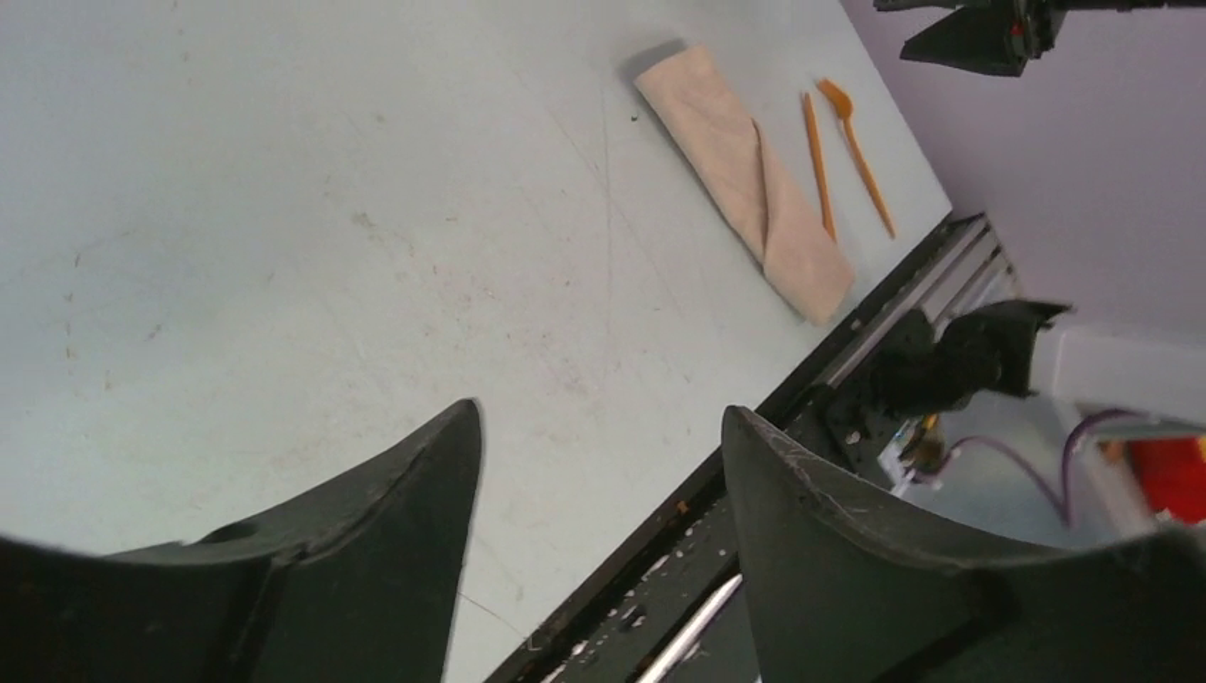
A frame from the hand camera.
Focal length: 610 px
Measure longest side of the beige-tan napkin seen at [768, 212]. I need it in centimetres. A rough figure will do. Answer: close to 25 cm
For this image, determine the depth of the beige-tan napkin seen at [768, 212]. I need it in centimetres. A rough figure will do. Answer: The depth is 52 cm.
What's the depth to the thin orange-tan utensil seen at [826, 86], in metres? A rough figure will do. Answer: About 0.62 m.
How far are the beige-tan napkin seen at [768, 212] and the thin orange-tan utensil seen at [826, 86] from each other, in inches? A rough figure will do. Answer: About 8 in, straight-line.
